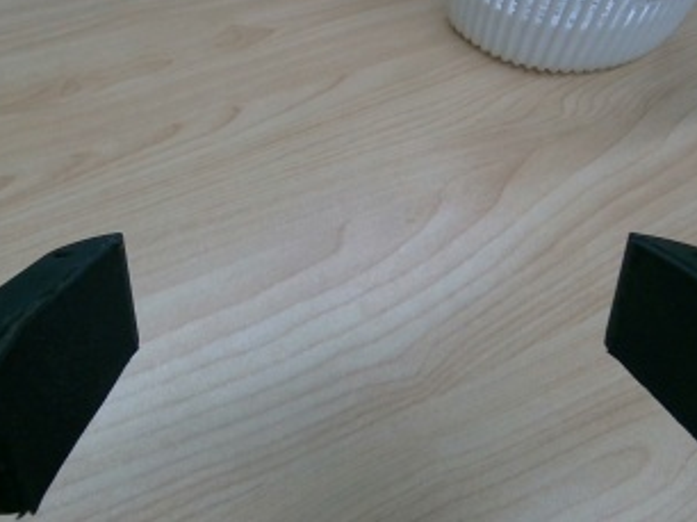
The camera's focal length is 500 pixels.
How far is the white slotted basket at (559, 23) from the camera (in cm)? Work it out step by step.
Real span ≈ 12.3 cm
Opposite edges: (454, 23), (677, 23)
Span in pixels = 677 − 454 = 223 px
Distance = focal length × real span ÷ span in pixels = 500 × 12.3 ÷ 223 = 27.6 cm
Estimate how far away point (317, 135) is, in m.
0.257
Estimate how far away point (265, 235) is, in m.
0.219
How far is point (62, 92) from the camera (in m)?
0.276
